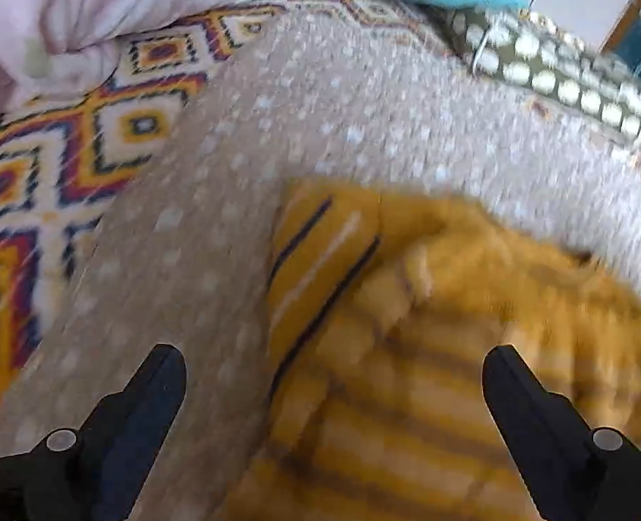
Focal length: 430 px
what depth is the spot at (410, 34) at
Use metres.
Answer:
Roughly 0.64 metres from the viewpoint.
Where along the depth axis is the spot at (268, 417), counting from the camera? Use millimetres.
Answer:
Depth: 215 millimetres.
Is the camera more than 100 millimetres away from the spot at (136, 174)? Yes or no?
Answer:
yes
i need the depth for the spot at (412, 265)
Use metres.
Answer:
About 0.28 metres from the camera.
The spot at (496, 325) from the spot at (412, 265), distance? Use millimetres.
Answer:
71 millimetres or so.
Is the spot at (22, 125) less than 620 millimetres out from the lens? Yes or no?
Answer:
yes
